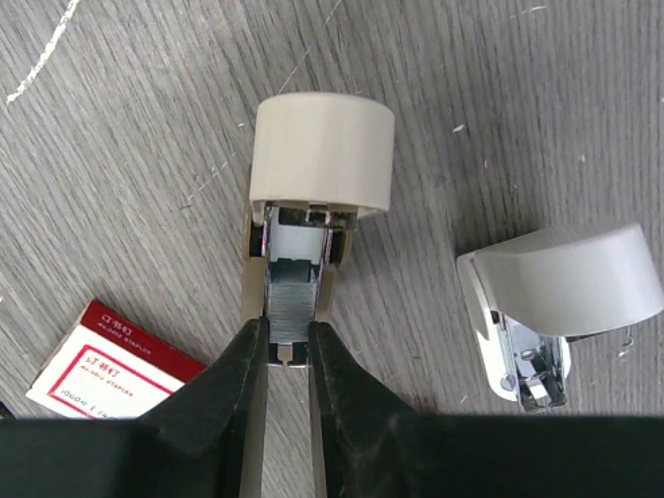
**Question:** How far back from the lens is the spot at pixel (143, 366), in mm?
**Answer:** About 158 mm.

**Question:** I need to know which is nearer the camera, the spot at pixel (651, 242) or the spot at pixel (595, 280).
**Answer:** The spot at pixel (595, 280).

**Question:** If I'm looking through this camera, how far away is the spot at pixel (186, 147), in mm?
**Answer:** About 142 mm.

